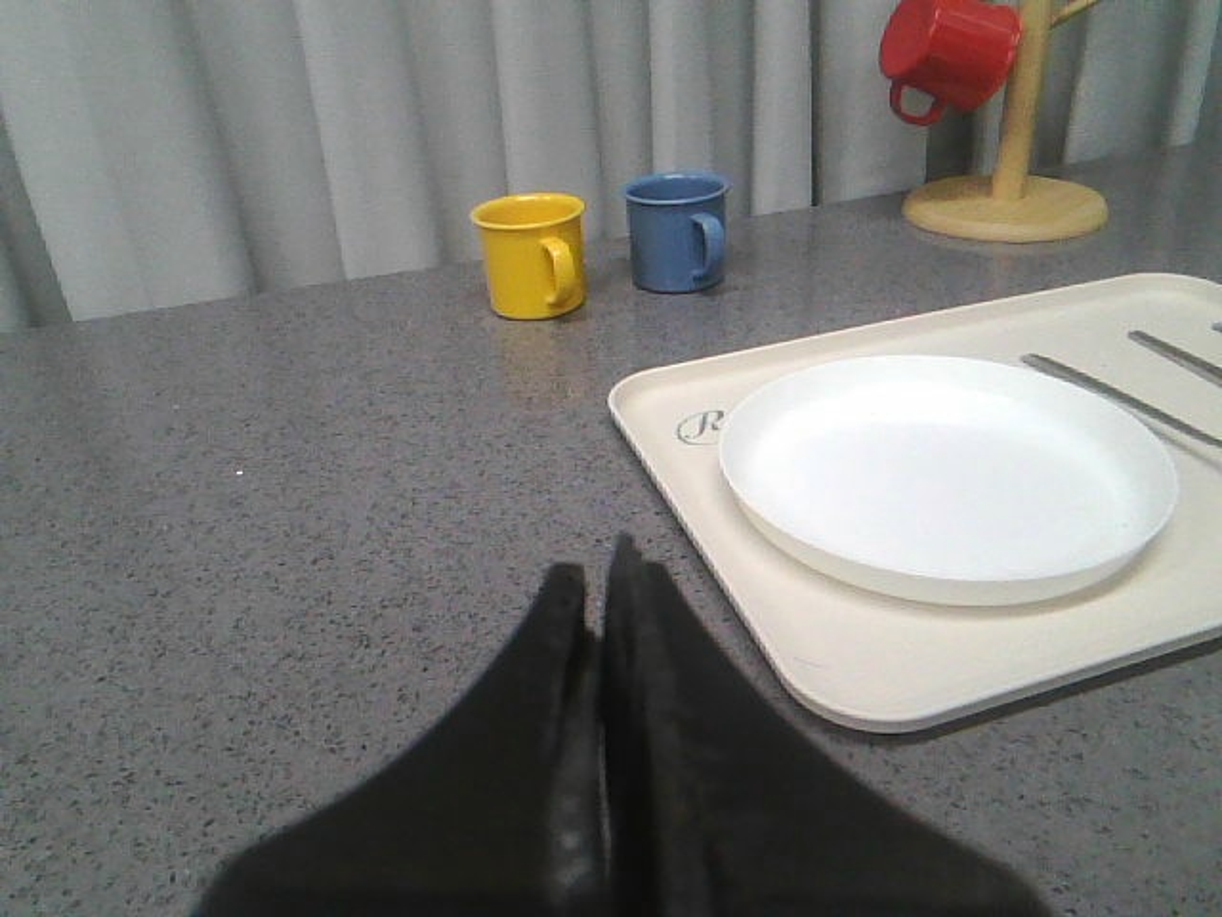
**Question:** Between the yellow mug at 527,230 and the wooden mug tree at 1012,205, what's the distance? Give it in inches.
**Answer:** About 16 in.

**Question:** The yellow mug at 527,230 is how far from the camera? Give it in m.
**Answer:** About 0.60 m from the camera.

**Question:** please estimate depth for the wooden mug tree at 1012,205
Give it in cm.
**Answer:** It's roughly 74 cm from the lens.

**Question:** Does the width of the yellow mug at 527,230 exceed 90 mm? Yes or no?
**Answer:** No.

